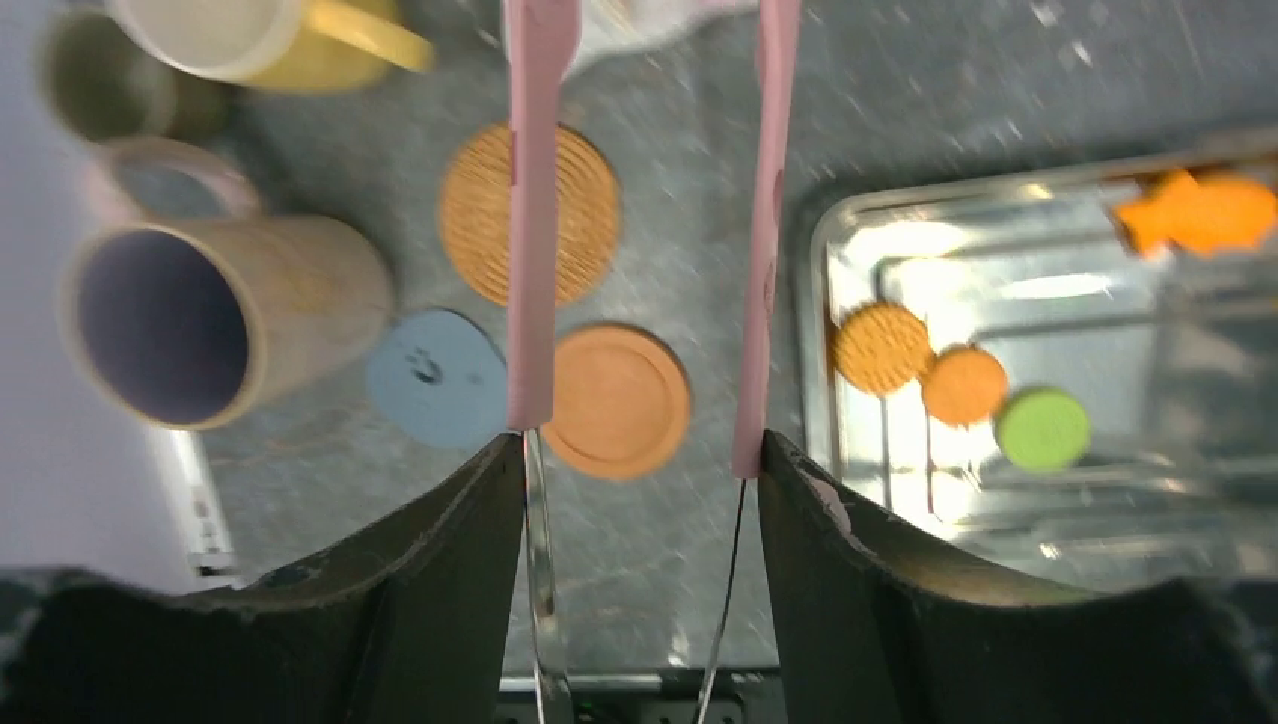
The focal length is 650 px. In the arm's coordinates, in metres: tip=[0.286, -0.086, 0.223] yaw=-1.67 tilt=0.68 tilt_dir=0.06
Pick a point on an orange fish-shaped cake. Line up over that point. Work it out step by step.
Orange fish-shaped cake: pixel (1209, 214)
Where the gripper would land: (693, 318)
Gap right in the image ~ 0.239 m
Gap up in the image ~ 0.055 m
Image right, in the arm's axes = (cos(yaw), sin(yaw)) = (cos(-1.67), sin(-1.67)) = (-0.099, -0.995)
Image up, in the arm's axes = (-sin(yaw), cos(yaw)) = (0.995, -0.099)
Move = gap right * image right + gap up * image up = 0.239 * (-0.099, -0.995) + 0.055 * (0.995, -0.099) = (0.031, -0.243) m
New position = tip + move = (0.286, -0.086) + (0.031, -0.243) = (0.317, -0.329) m
Distance to move = sqrt(0.031**2 + (-0.243)**2) = 0.245 m
Already lined up (within 0.02 m)? 0.245 >= 0.02, so no
